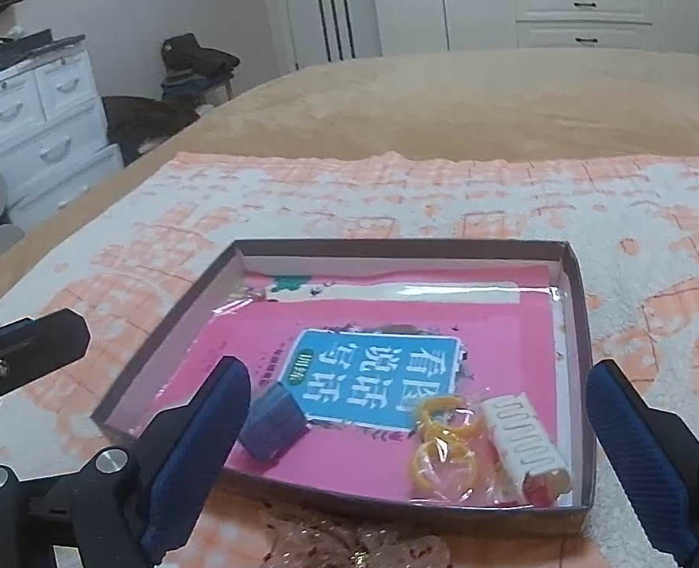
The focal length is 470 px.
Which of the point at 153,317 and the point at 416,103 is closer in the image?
the point at 153,317

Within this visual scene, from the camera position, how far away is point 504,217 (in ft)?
1.440

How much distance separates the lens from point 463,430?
24.3cm

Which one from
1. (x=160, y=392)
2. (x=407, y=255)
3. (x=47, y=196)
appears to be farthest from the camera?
(x=47, y=196)

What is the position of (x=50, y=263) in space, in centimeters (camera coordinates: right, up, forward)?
(-42.0, 1.8, 55.2)

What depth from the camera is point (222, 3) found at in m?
2.556

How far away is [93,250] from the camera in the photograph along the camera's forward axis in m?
0.563

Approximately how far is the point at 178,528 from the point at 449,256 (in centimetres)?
32.7

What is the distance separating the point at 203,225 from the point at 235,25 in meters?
2.779

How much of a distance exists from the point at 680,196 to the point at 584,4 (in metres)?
2.261

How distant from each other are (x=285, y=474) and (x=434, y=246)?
214mm

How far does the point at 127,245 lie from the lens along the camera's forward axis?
21.95 inches

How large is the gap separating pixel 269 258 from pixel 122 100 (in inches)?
64.01

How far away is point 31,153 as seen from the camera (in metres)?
1.250

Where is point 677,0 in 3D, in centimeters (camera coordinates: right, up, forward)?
(175.0, 153.8, 171.7)

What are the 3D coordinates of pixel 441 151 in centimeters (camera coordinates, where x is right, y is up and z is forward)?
(13.0, 18.9, 64.0)

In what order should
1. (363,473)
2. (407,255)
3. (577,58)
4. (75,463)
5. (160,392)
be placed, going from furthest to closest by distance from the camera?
(577,58) → (407,255) → (160,392) → (75,463) → (363,473)

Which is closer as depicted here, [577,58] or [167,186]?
[167,186]

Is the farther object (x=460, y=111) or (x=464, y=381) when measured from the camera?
(x=460, y=111)

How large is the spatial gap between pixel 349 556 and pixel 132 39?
8.186 ft

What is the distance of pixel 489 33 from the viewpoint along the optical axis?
2.246m

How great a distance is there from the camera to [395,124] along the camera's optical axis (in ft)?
2.586

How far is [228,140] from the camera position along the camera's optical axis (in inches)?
34.88
